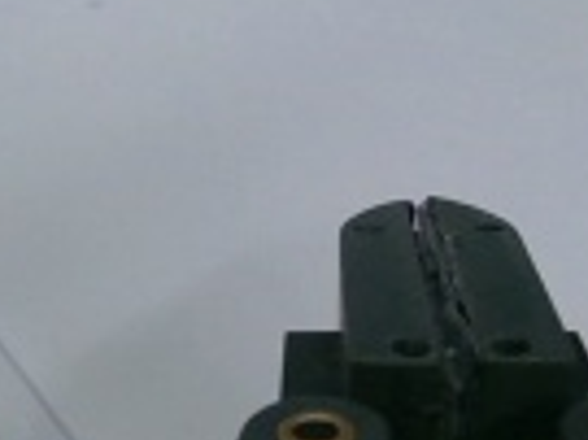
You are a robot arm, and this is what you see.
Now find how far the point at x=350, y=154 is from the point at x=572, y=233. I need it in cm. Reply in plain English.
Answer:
Around 4.0 centimetres, point to point.
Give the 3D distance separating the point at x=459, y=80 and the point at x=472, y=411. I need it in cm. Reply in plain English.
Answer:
They're about 11.2 centimetres apart.
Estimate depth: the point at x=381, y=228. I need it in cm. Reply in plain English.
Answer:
The camera is 9.8 centimetres from the point at x=381, y=228.
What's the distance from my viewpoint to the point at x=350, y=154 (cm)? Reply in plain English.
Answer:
Estimated at 16.4 centimetres.
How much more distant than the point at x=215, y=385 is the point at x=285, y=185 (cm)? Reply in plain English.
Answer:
The gap is 2.6 centimetres.
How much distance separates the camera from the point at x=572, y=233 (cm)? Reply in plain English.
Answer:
About 15.5 centimetres from the camera.
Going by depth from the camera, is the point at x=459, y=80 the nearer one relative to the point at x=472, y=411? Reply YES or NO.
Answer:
NO
